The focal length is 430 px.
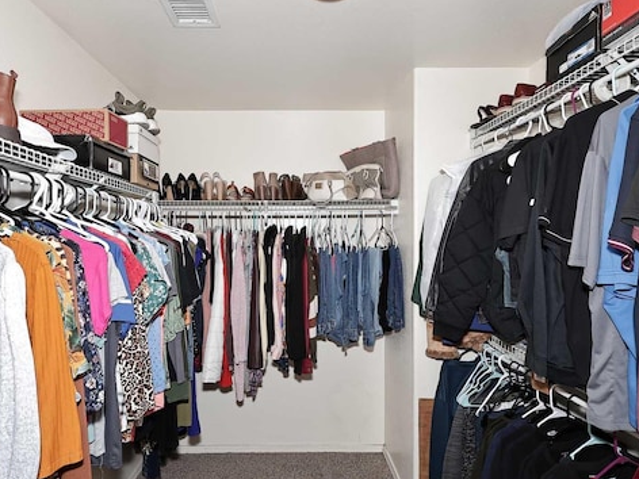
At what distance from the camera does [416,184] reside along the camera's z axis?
8.11 ft

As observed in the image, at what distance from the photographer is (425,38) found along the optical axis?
211cm

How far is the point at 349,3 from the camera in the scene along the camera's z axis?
1768mm

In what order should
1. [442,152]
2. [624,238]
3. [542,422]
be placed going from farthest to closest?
[442,152], [542,422], [624,238]

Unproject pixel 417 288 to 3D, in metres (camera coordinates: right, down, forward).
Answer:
(0.51, 0.26, 2.28)

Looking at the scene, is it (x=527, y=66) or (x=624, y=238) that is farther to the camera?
(x=527, y=66)

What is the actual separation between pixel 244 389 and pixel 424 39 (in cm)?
221

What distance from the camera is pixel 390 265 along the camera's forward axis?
8.82ft

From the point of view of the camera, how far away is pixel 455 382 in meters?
2.20

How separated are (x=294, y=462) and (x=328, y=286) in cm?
130

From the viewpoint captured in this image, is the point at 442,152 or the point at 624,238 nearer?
the point at 624,238

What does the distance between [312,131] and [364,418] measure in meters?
2.13

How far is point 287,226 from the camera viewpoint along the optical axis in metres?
2.88

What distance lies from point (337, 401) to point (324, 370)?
247 mm

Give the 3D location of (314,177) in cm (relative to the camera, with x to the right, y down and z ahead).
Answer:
(-3, -40, 282)

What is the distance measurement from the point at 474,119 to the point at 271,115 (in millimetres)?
1415

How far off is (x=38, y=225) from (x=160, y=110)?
6.96 ft

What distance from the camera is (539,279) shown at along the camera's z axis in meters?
1.29

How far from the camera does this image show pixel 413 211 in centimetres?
248

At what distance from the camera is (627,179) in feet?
3.23

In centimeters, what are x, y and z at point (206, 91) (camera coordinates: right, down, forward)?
(-72, -94, 272)

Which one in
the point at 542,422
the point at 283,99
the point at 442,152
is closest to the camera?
the point at 542,422

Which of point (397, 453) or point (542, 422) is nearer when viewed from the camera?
point (542, 422)
